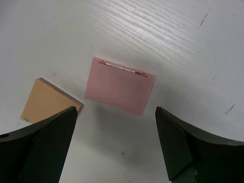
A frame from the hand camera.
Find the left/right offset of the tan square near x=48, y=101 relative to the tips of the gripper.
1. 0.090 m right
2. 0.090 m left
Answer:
2.
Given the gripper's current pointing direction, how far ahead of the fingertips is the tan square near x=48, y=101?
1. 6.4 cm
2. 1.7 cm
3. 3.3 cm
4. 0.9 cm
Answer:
3.
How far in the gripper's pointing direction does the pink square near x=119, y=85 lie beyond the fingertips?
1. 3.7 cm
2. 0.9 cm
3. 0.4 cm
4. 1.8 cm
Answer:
1.
